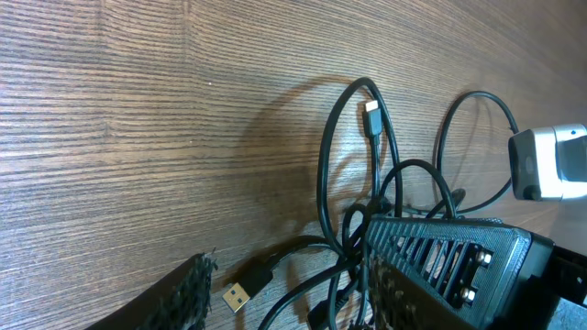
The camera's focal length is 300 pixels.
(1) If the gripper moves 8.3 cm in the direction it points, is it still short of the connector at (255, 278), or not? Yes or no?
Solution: No.
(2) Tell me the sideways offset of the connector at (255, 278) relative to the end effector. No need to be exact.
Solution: Maybe 0.02 m to the left.
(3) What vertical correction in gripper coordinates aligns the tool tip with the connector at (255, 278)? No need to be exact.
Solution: The gripper should go 0.07 m down.
